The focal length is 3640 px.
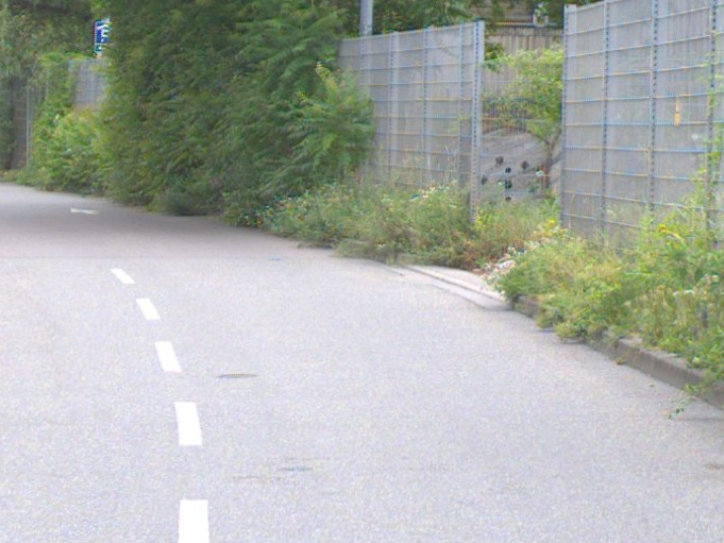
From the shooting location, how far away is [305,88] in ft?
163

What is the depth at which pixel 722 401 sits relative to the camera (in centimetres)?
2051

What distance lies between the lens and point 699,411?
2072 centimetres

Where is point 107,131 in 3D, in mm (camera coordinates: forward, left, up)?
(70645, 4927, 2698)

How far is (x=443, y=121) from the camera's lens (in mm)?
43821

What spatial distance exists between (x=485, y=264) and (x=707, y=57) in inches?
452

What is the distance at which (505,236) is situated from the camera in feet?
129

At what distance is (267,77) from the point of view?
5287 centimetres

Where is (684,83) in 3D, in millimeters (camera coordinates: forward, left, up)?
(27885, -2468, 1437)

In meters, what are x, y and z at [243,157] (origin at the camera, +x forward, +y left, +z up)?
(55.34, 1.80, 1.71)

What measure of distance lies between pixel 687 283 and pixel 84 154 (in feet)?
158

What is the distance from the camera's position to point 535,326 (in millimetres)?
28817

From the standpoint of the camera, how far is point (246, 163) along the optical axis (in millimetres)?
54514

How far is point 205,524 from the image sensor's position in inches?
580
